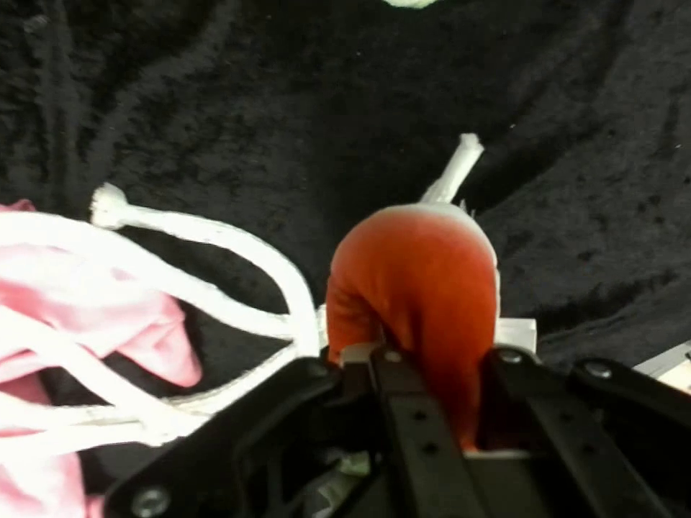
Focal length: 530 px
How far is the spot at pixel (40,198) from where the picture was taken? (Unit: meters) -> 0.278 meters.
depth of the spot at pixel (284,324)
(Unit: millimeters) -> 294 millimeters.
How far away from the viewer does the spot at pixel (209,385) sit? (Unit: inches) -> 12.7 inches.
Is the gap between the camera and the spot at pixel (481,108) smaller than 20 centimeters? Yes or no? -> No.
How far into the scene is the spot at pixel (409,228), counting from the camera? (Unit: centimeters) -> 15.0 centimeters.
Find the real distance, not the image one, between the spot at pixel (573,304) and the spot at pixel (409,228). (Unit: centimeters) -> 20.9 centimeters.
